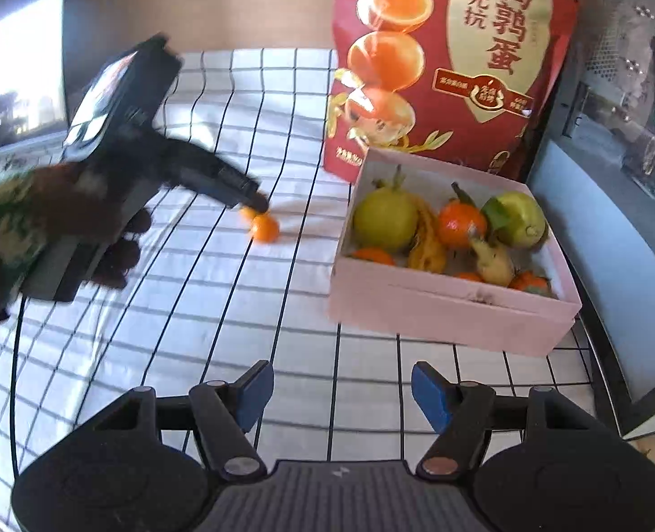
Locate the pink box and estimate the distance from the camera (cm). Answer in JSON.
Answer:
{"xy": [450, 304], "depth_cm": 22.6}

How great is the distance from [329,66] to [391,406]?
417mm

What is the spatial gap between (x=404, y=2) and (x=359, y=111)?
14.2 cm

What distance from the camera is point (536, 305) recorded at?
213 mm

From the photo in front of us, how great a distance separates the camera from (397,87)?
325 mm

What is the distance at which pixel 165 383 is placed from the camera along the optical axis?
0.711 ft

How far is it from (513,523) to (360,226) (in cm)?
27.6

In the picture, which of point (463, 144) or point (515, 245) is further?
point (463, 144)

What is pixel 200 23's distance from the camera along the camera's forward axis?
0.37 meters

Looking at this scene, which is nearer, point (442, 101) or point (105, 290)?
point (105, 290)

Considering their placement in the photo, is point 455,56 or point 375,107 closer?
point 455,56

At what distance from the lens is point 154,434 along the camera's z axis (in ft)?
0.19

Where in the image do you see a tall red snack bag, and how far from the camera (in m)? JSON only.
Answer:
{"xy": [445, 74], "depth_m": 0.300}

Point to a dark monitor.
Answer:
(17, 65)

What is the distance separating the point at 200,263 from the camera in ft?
1.01

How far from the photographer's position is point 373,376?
0.769ft

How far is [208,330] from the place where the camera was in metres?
0.26

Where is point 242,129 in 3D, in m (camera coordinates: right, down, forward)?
(-0.116, -0.185, 0.422)

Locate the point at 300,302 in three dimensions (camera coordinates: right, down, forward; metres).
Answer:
(-0.023, 0.030, 0.282)

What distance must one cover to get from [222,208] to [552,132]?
425 mm
